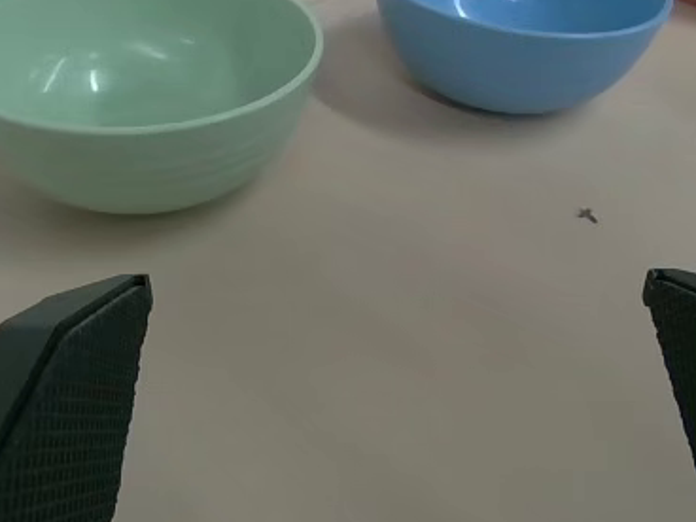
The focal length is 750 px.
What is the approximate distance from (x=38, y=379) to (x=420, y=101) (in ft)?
0.955

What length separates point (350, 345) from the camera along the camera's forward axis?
23.0 cm

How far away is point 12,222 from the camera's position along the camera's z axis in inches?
10.17

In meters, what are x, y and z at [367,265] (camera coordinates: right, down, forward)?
(0.007, 0.001, 0.257)

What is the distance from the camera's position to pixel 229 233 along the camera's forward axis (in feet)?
0.865

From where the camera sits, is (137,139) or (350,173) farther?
(350,173)

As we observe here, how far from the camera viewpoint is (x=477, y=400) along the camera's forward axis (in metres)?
0.218

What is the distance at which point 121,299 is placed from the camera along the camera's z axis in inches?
3.62

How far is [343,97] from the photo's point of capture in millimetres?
338

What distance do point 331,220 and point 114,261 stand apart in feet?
0.257

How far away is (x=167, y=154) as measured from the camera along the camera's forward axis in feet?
0.723

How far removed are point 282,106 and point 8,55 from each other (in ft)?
0.391

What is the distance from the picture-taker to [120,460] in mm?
90

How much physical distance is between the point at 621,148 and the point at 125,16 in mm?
220

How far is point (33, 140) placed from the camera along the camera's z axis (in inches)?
8.39

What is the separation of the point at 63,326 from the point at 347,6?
36.1 centimetres

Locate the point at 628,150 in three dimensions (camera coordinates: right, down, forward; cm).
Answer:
(12.2, -4.8, 32.5)

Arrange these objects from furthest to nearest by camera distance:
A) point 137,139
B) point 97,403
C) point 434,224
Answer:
point 434,224
point 137,139
point 97,403

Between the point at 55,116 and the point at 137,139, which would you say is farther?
the point at 55,116

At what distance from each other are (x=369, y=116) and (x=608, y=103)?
4.63 inches

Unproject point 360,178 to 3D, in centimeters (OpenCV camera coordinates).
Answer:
(0.5, -3.3, 29.5)

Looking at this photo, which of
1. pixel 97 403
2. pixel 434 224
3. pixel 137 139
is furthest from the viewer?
pixel 434 224

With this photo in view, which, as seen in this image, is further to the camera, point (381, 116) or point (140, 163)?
point (381, 116)
